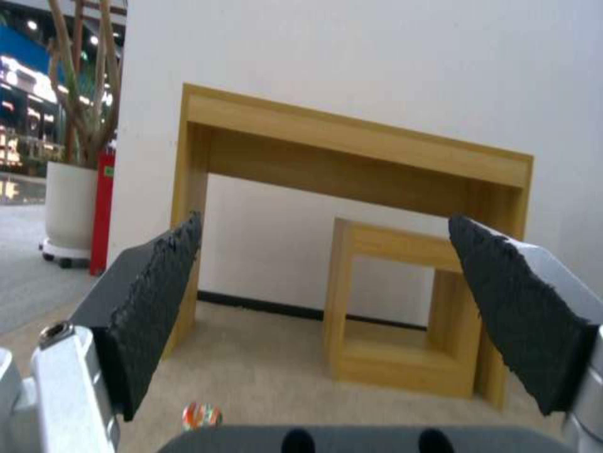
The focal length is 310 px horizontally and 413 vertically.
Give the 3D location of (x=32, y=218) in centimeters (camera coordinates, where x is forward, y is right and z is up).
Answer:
(294.3, -263.6, 5.7)

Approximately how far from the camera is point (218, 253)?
1691mm

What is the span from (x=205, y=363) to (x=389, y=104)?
1386mm

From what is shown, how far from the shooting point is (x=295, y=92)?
168.7cm

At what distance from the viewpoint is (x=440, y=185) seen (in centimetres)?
136.7

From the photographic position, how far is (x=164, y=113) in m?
1.646

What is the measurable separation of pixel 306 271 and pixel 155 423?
103.2cm

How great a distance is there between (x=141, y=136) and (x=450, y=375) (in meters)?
1.727

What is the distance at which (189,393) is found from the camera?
933 mm

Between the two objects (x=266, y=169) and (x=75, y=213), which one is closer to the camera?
(x=266, y=169)

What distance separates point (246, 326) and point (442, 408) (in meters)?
0.875

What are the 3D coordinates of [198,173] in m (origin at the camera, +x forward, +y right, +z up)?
(1.275, -0.434, 0.165)

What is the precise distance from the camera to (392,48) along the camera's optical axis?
5.617ft

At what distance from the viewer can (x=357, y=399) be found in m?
1.053

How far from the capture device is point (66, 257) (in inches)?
69.64

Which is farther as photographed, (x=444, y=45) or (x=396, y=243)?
(x=444, y=45)

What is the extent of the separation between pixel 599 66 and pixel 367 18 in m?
1.410

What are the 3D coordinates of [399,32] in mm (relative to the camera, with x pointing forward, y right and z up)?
(1710, 554, 826)

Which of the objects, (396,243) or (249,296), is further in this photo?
(249,296)

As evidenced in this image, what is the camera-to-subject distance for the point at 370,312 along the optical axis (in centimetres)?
172.4

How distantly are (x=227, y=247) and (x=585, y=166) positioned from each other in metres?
2.156
